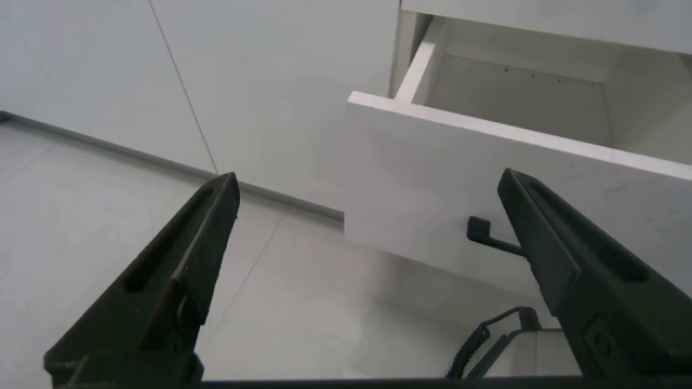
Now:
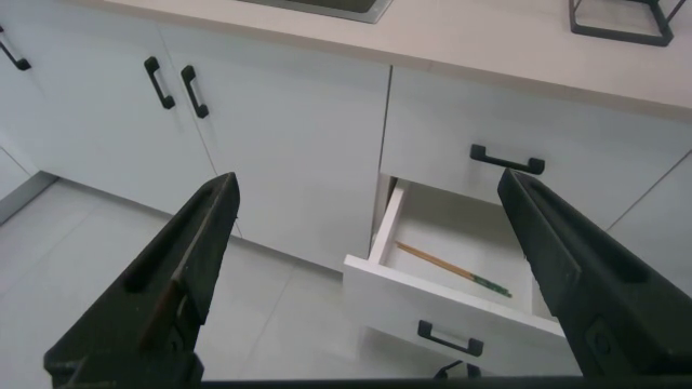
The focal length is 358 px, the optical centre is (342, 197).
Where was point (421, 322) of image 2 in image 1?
[472, 220]
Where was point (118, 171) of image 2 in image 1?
[58, 83]
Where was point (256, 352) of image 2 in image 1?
[234, 314]
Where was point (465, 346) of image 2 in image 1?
hidden
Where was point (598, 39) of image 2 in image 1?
out of view
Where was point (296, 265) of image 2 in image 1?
[288, 211]
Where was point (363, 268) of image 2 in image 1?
[379, 103]
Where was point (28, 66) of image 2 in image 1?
out of view
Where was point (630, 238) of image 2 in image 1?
out of view
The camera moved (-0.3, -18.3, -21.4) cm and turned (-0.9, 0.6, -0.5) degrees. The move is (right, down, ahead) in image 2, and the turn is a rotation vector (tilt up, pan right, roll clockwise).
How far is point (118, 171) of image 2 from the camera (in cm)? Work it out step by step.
In image 1: (58, 83)
Lens distortion: small
With the camera's turn undone = (58, 83) rotated by (0.9, -0.6, 0.5) degrees = (51, 73)
Disparity in y = 73 - 171 = -98 px
Pixels from centre = 73 - 197 = -124 px
Depth = (focal length × move down - pixels from centre × move ahead) / disparity = (358 × (-18.3) - (-124) × (-21.4)) / (-98) = (-6551.4 - 2653.6) / (-98) = -9205 / (-98) = 93.9 cm
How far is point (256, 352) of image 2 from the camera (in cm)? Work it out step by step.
In image 1: (234, 314)
Lens distortion: small
With the camera's turn undone = (234, 314) rotated by (0.9, -0.6, 0.5) degrees = (229, 307)
Disparity in y = 307 - 352 = -45 px
Pixels from centre = 307 - 197 = 110 px
Depth = (focal length × move down - pixels from centre × move ahead) / disparity = (358 × (-18.3) - 110 × (-21.4)) / (-45) = (-6551.4 - (-2354)) / (-45) = -4197.4 / (-45) = 93.3 cm
